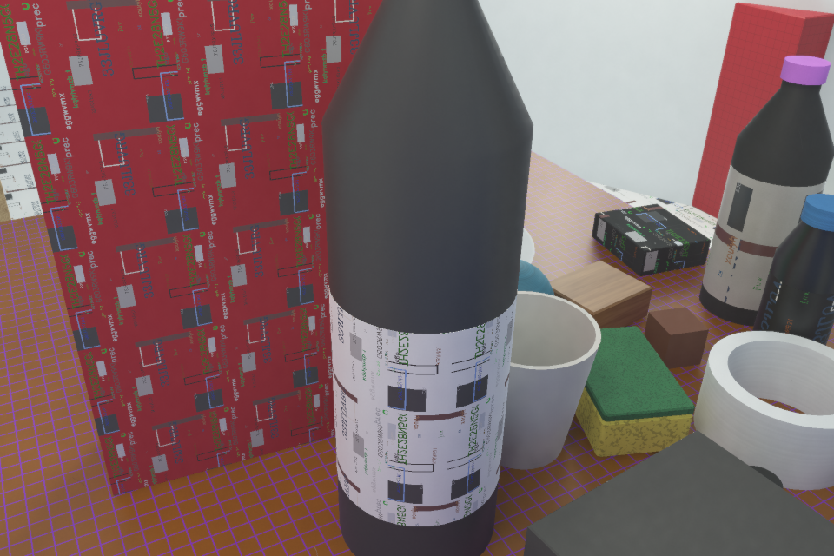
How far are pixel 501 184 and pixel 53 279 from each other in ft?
1.63

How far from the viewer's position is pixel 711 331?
1.989 ft

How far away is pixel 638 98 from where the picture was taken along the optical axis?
301.3 cm

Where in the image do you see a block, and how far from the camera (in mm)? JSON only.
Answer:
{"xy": [605, 294], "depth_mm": 597}

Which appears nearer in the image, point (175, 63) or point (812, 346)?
point (175, 63)

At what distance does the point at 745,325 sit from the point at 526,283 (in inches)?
7.89

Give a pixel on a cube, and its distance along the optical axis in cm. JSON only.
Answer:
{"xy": [677, 336], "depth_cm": 54.8}

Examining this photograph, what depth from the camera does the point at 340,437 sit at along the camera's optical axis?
38.3 centimetres

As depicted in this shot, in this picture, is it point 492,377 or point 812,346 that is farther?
point 812,346

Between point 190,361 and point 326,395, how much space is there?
0.293 feet

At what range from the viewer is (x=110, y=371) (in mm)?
406

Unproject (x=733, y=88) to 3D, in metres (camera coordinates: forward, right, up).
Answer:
(2.774, 1.143, 0.685)

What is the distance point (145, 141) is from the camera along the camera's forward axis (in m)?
0.36

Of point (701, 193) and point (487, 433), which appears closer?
point (487, 433)

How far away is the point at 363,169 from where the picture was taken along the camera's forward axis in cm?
29.3

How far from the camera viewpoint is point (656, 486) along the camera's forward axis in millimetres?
399

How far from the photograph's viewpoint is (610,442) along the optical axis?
47.4cm

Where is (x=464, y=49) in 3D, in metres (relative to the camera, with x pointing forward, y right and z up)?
(0.284, 0.018, 0.085)

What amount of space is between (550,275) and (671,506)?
0.31 m
